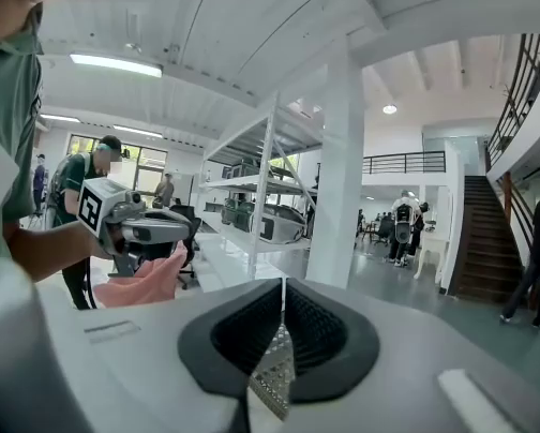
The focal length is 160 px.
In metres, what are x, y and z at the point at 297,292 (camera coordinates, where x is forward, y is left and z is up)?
(0.093, -0.016, -0.046)

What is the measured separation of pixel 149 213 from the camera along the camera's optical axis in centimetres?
25.4

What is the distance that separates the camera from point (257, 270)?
195.3 cm

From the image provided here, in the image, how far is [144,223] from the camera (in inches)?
8.41

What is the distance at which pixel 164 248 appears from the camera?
240 mm

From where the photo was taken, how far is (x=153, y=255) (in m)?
0.241

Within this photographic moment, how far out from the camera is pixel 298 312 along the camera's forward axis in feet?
0.300

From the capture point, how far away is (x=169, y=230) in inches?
8.70

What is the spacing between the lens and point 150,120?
3415 mm

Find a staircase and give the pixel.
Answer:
(486, 227)

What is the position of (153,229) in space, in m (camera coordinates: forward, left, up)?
(0.213, 0.168, -0.021)
